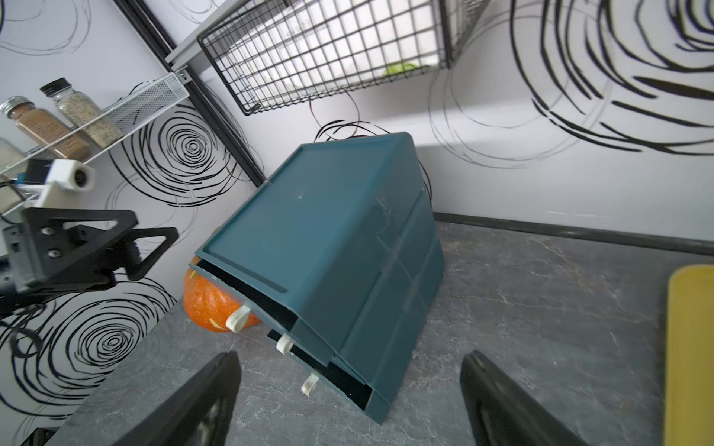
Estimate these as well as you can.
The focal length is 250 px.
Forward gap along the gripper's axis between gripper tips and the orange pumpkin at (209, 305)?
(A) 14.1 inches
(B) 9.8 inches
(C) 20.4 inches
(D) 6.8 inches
(B)
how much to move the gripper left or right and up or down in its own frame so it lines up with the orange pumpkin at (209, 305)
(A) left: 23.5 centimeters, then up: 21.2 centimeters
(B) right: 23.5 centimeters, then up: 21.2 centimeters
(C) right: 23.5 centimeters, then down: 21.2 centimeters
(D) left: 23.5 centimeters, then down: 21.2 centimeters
(D)
